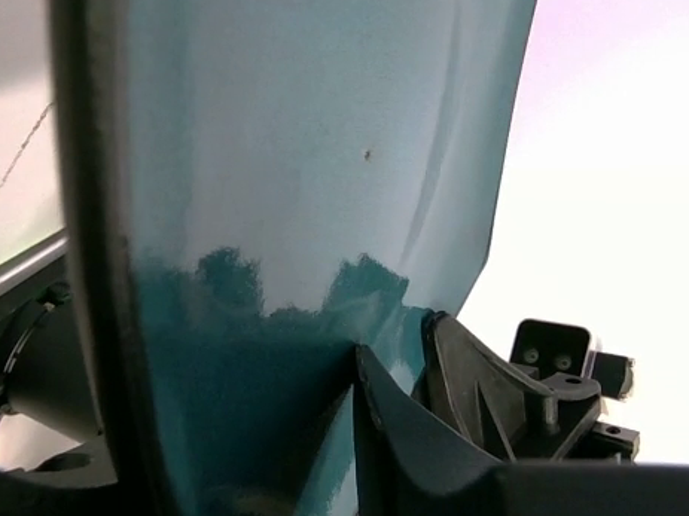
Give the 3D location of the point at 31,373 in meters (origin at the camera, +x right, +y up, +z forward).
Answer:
(-0.140, -0.052, 0.252)

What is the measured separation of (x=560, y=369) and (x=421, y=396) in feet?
0.44

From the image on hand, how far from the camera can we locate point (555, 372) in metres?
0.31

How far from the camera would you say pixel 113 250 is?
0.216ft

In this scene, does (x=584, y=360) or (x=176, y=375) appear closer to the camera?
(x=176, y=375)

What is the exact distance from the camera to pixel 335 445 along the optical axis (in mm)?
136

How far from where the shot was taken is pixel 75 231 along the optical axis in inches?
2.53

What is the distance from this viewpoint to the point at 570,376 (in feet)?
0.90

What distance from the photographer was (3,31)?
189mm

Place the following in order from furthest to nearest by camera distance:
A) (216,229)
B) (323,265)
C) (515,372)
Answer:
(515,372) > (323,265) > (216,229)

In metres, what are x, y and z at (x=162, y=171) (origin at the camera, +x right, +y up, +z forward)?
(-0.022, 0.011, 0.071)

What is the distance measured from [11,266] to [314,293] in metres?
0.19

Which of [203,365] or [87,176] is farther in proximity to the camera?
[203,365]

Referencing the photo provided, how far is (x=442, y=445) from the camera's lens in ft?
0.27

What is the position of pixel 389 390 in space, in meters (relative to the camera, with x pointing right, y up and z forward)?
(0.008, -0.024, 0.107)

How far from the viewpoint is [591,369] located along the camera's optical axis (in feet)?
1.02

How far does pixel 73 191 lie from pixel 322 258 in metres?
0.06

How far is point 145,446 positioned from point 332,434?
7.0 centimetres

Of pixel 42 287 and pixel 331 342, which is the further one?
pixel 42 287

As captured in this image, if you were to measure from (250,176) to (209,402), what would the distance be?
1.38 inches

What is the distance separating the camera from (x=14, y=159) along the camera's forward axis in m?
0.22

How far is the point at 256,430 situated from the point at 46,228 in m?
0.21

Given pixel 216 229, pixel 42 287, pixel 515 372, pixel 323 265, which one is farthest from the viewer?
pixel 42 287
